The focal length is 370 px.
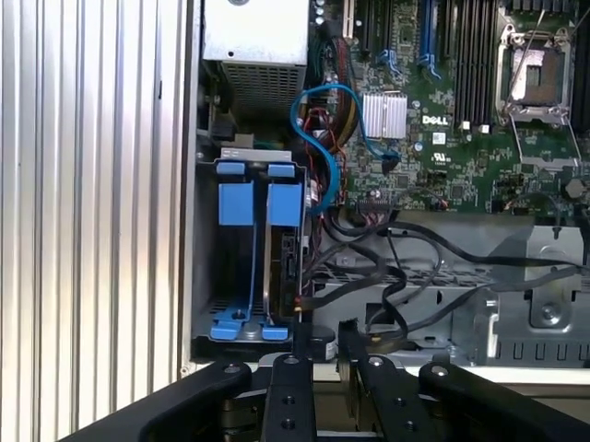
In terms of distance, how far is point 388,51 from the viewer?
35.2cm

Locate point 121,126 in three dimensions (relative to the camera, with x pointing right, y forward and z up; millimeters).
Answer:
(-175, 367, 101)

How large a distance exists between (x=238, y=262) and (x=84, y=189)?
0.17 meters

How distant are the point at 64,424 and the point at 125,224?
0.714 feet

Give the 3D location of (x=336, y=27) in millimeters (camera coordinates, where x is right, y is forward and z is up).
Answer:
(35, 300, 165)

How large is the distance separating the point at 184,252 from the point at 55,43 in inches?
11.70

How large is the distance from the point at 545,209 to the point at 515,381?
22.8 cm

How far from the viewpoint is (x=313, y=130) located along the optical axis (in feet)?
1.07

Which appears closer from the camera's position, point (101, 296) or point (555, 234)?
point (555, 234)

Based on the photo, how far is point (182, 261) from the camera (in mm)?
219

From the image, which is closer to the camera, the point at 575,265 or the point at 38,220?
the point at 575,265

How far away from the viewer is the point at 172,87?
14.59 inches

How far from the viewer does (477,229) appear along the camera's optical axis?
0.39 m

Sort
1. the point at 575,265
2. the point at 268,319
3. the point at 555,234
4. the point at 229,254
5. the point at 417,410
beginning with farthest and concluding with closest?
1. the point at 229,254
2. the point at 555,234
3. the point at 575,265
4. the point at 268,319
5. the point at 417,410

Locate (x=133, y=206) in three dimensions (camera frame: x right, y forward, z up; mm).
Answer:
(-164, 370, 20)

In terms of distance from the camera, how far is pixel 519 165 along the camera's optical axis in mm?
377

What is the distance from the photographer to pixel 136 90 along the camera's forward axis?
0.37m

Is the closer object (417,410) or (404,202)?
(417,410)

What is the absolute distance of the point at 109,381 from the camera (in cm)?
37.6

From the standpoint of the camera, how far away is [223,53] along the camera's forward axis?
0.706ft

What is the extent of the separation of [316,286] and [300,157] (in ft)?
0.35

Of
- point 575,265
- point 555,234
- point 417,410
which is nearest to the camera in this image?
point 417,410

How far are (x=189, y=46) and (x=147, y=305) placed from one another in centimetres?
26.5
